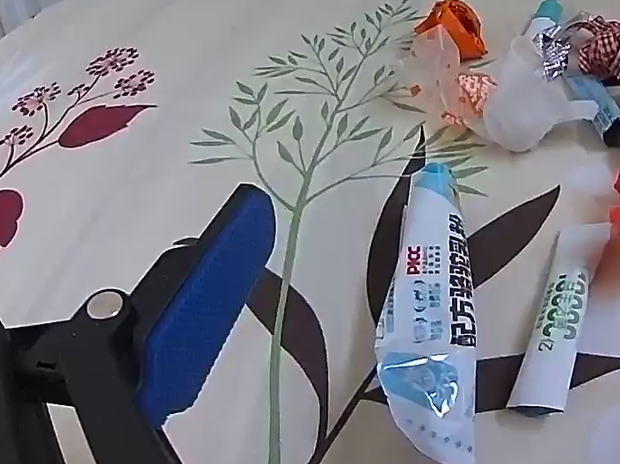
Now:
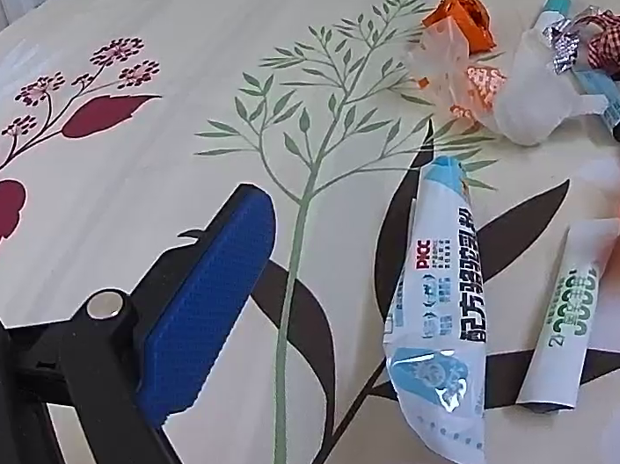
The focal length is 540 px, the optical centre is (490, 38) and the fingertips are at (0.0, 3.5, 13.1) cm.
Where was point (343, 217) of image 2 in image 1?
[335, 224]
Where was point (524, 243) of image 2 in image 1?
[515, 249]
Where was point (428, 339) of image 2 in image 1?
[418, 344]
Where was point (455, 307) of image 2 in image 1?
[445, 312]
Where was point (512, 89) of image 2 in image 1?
[502, 95]
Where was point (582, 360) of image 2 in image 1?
[572, 364]
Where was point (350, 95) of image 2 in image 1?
[343, 103]
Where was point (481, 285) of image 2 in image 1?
[471, 290]
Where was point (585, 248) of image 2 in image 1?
[575, 252]
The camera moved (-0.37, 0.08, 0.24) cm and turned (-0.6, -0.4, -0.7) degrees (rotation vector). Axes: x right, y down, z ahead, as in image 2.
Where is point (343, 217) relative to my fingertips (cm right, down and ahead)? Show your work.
In image 1: (335, 224)
Lens distortion: too large to triangulate
Depth: about 24.1 cm
Right of the camera: about -7.0 cm
Down from the camera: about 8.5 cm
From the fingertips = (right, down, depth) - fingertips = (-7.0, 8.5, 24.1) - (0.0, 3.5, 13.1) = (-7.0, 5.0, 11.0) cm
Would closing now pinch that exact spot? no
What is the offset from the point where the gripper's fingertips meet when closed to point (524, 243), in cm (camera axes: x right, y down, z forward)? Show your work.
In image 1: (515, 249)
Lens distortion: small
Without the rotation = (515, 249) rotated by (0.6, 0.4, 0.7) degrees = (516, 243)
Disparity in x = 516 - 524 = -8 px, too small to triangulate
Depth: about 22.6 cm
Right of the camera: about 1.5 cm
Down from the camera: about 9.1 cm
From the fingertips = (right, down, depth) - fingertips = (1.5, 9.1, 22.6) - (0.0, 3.5, 13.1) = (1.5, 5.6, 9.5) cm
Would closing now pinch that exact spot? no
